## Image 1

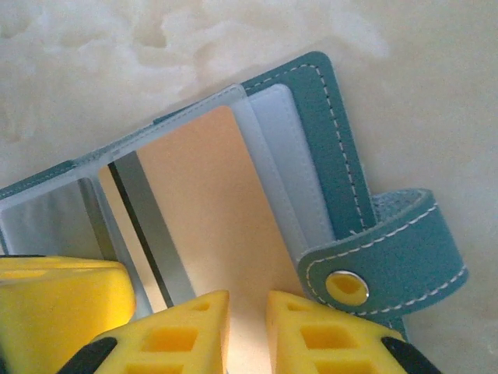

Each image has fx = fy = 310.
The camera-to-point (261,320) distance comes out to 9.4 cm.
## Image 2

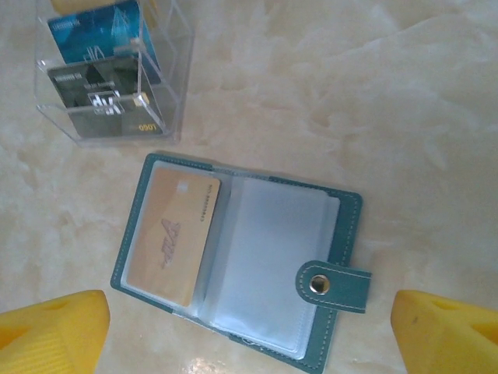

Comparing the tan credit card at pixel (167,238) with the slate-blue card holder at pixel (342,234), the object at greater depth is the tan credit card.
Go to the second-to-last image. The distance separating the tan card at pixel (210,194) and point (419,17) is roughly 7.1 cm.
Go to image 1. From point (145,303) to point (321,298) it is 6.4 cm.
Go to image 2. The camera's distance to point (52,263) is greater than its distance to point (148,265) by 4.7 cm.
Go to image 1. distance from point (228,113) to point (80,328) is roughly 6.9 cm
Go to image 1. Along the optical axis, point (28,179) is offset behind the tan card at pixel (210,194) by 3.6 cm.
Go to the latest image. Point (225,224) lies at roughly 19.4 cm from the camera.
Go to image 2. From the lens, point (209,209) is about 20.1 cm away.
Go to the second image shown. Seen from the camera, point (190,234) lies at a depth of 20.3 cm.
